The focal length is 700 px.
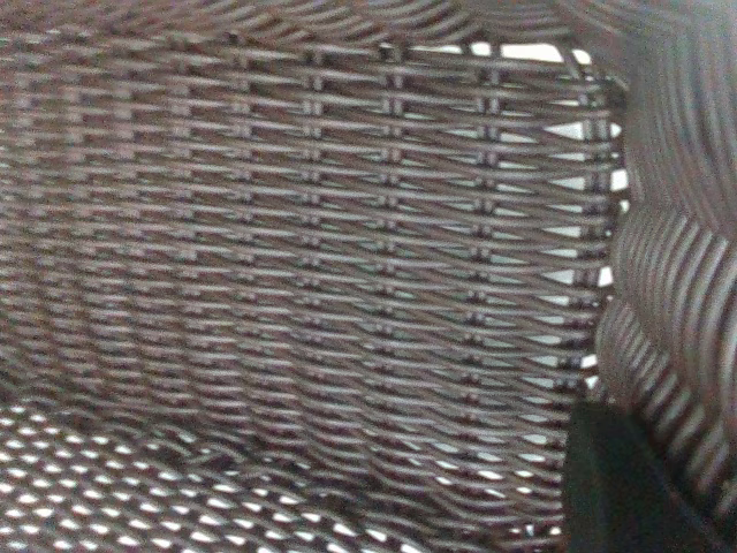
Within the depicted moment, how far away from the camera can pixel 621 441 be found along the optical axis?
10.8 cm

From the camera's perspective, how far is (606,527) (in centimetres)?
8.8

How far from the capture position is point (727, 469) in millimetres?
108
